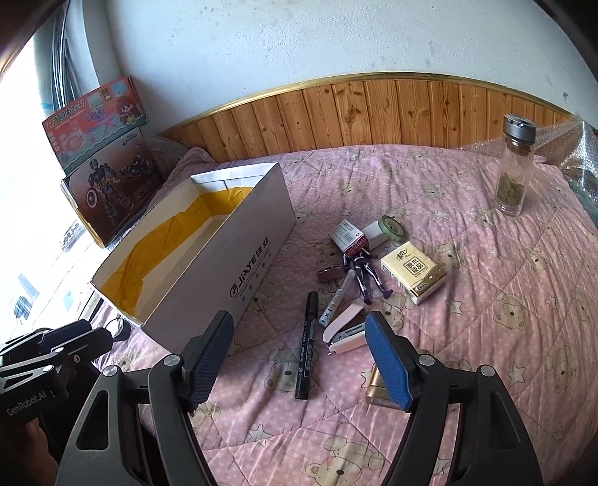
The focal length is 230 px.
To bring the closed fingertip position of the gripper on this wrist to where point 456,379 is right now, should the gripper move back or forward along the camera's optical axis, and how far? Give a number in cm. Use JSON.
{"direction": "back", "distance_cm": 6.6}

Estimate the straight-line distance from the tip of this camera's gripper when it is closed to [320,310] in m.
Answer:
0.16

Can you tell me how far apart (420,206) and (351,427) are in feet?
1.21

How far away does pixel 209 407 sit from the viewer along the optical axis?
210mm

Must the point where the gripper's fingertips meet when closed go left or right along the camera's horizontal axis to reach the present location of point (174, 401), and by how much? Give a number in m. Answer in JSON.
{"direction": "left", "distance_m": 0.040}

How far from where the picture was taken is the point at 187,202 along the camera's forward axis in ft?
1.45

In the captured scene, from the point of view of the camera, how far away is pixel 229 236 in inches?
10.39

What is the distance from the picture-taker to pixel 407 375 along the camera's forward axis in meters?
0.07

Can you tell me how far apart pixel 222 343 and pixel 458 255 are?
12.77 inches

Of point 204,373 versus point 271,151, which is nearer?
point 204,373

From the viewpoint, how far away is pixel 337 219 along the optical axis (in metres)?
0.40

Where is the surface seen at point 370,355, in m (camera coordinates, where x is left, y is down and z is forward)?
(-0.077, 0.109, 0.220)

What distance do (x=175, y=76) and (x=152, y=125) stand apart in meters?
0.32

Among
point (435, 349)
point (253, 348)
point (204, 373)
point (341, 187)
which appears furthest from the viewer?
point (341, 187)

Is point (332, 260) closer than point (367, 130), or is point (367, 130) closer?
point (332, 260)

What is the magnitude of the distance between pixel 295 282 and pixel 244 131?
65.5 cm

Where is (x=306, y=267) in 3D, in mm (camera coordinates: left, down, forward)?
(-11, 21, 339)

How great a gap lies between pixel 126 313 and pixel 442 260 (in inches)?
15.64

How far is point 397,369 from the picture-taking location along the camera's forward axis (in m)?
0.07

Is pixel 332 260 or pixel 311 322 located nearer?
pixel 311 322

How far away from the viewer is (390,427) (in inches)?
6.23

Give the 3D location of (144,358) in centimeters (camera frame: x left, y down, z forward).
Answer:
(24.4, 16.5, 27.4)

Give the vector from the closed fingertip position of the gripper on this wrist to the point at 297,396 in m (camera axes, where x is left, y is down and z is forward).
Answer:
(0.003, 0.107, 0.070)

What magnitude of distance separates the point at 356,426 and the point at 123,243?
43.3cm

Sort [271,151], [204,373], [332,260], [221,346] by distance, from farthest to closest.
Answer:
[271,151] → [332,260] → [221,346] → [204,373]

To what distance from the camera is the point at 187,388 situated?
0.206ft

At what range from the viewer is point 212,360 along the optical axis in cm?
8.4
